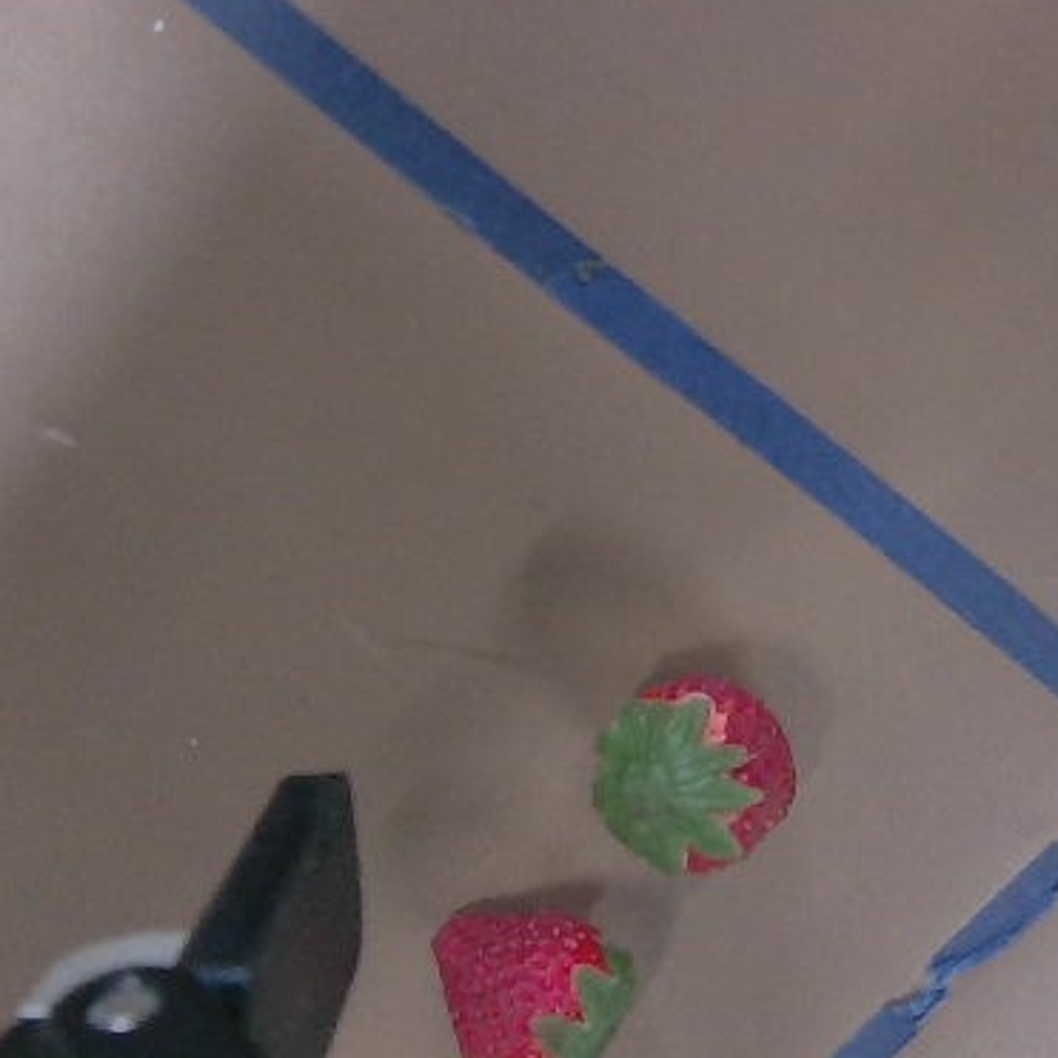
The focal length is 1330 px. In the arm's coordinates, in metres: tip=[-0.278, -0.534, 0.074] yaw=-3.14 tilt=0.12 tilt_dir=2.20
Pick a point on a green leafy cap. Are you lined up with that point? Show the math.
Green leafy cap: pixel (668, 788)
Where the gripper would land: (703, 585)
Error right in the image: about -0.008 m
Error up in the image: about -0.023 m
Image right, in the arm's axes = (cos(yaw), sin(yaw)) = (cos(-3.14), sin(-3.14)) = (-1.000, -0.002)
Image up, in the arm's axes = (-sin(yaw), cos(yaw)) = (0.002, -1.000)
Move = error right * image right + error up * image up = -0.008 * (-1.000, -0.002) + (-0.023) * (0.002, -1.000) = (0.008, 0.023) m
New position = tip + move = (-0.278, -0.534) + (0.008, 0.023) = (-0.270, -0.511) m
Length of the move = sqrt(0.008^2 + 0.023^2) = 0.024 m
Lined up (within 0.02 m)? 0.024 >= 0.02, so no
